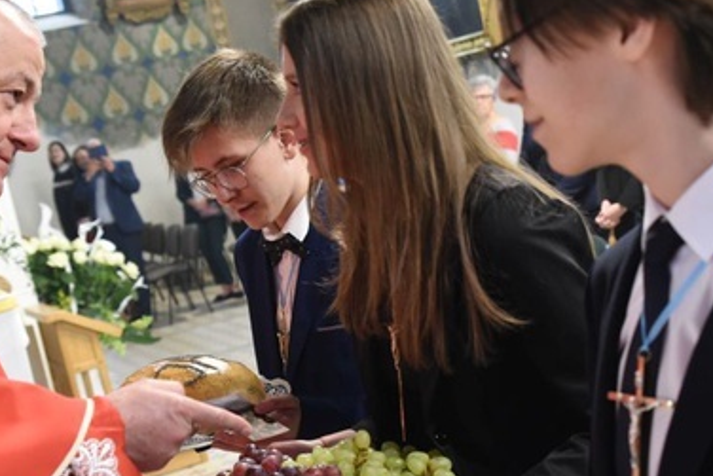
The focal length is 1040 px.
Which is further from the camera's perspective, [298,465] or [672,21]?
[298,465]

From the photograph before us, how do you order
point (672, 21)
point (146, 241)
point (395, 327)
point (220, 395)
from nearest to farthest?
point (672, 21)
point (395, 327)
point (220, 395)
point (146, 241)

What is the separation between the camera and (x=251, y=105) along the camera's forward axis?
7.66 feet

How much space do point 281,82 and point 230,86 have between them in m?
0.12

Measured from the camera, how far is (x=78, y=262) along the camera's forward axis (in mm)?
7178

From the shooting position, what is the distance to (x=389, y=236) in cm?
175

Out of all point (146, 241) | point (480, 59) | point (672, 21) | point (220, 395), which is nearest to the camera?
point (672, 21)

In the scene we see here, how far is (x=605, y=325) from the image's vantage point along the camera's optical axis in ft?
4.06

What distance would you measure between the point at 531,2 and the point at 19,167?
15376 millimetres

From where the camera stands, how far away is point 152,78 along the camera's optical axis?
1638cm

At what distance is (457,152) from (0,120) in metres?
0.80

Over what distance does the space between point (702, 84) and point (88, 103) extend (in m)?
15.7

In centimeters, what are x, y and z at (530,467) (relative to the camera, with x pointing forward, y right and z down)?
(178, 30, 40)

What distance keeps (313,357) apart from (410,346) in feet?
2.03

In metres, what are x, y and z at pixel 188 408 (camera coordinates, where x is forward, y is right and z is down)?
(1.84, -0.30, 0.30)

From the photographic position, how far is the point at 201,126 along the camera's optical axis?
2.33 m

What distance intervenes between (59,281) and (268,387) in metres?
5.16

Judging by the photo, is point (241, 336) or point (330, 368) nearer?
point (330, 368)

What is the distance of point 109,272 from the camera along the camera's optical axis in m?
7.28

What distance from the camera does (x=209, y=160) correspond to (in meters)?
2.36

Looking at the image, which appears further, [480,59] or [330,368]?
[480,59]

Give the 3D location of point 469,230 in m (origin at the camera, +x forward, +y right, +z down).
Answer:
(1.73, 0.19, -0.01)

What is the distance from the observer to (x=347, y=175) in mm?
1762
